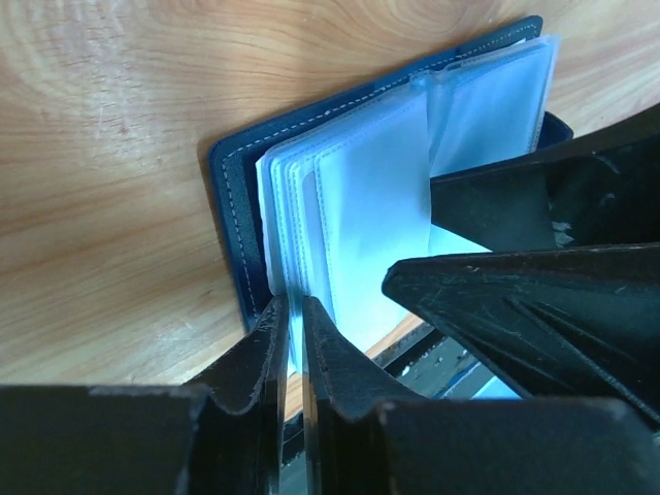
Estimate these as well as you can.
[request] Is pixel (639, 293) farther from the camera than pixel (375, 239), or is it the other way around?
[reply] pixel (375, 239)
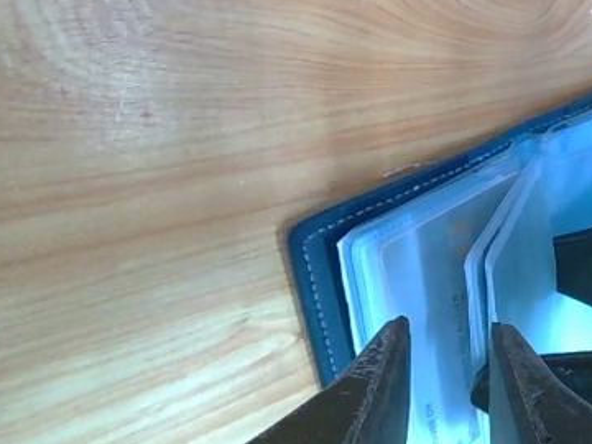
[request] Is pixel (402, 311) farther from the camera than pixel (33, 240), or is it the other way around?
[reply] pixel (402, 311)
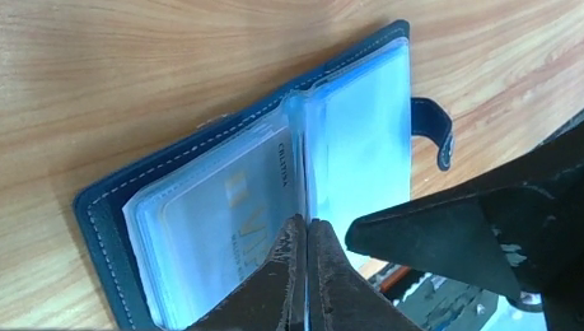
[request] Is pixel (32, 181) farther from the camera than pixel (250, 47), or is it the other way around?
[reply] pixel (250, 47)
